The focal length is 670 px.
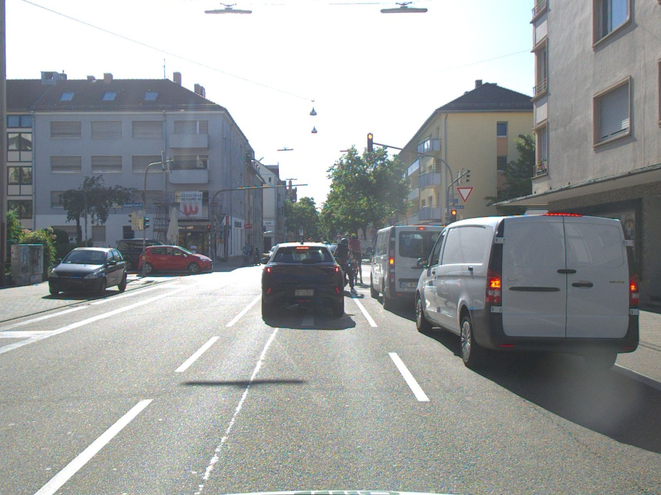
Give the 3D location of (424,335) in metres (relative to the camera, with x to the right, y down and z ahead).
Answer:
(1.60, 1.44, 11.46)

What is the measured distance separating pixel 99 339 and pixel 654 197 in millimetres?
13086

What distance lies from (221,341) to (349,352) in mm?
2255

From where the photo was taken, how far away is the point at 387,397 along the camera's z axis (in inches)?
268

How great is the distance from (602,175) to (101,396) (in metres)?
16.2

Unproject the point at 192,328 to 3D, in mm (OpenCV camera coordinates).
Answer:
(-2537, 1423, 12237)

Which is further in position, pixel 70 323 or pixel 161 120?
pixel 161 120

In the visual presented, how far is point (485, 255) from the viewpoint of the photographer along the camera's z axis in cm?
830

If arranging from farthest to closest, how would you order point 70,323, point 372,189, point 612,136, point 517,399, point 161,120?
point 372,189 → point 161,120 → point 612,136 → point 70,323 → point 517,399

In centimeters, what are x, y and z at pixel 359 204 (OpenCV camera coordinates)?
(302, -429, 6985)

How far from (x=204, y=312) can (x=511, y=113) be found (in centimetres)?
4693

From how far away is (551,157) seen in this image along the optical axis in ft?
75.8

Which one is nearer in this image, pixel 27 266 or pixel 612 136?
pixel 612 136

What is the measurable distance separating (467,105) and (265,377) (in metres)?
51.7

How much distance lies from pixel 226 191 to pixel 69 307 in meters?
41.8

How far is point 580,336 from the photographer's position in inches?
304

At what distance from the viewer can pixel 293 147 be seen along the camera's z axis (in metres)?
56.2

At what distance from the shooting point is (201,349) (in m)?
9.84

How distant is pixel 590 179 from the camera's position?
783 inches

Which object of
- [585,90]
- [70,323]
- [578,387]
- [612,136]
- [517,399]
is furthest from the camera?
[585,90]

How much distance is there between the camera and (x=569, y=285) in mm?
7775

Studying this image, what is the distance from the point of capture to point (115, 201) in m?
56.3
